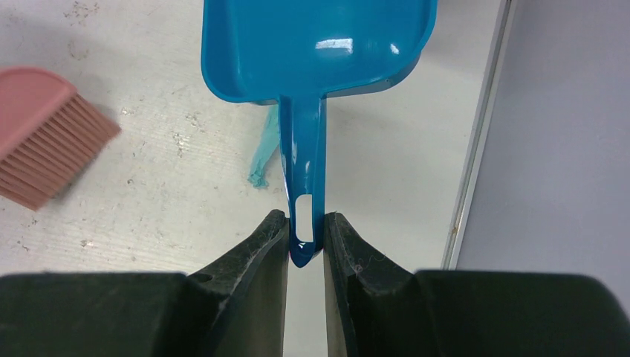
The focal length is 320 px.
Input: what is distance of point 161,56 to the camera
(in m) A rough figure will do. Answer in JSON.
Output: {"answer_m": 0.38}
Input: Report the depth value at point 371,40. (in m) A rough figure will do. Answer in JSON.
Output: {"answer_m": 0.14}
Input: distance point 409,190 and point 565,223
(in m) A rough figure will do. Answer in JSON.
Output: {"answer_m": 0.17}
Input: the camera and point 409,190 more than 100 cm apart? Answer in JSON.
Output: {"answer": false}
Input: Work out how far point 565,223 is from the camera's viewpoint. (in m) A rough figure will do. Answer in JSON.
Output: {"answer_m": 0.33}
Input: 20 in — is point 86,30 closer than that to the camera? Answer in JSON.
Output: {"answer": true}
